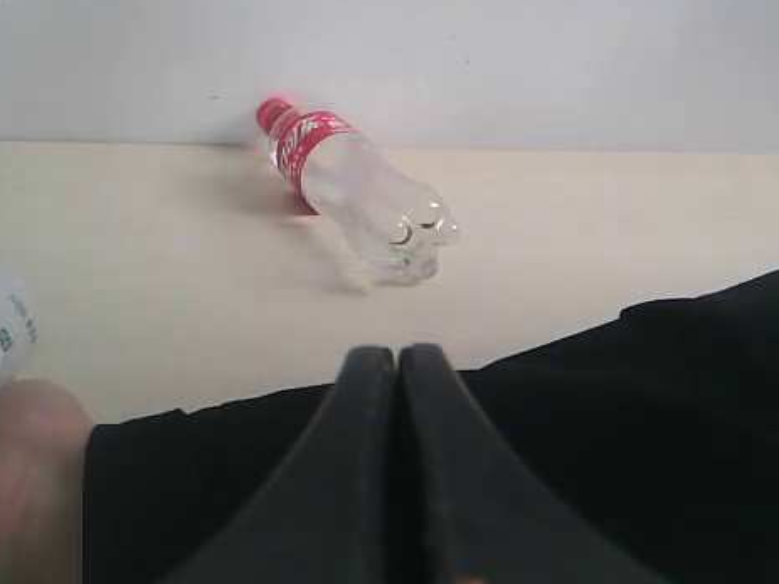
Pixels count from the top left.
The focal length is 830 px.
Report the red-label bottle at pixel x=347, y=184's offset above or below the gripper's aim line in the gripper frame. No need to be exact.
Down by 5in
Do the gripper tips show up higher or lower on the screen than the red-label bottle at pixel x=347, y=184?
Lower
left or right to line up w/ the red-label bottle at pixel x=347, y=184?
Left
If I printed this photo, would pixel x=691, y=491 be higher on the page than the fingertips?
No
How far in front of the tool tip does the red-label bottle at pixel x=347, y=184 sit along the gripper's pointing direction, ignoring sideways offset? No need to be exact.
17in
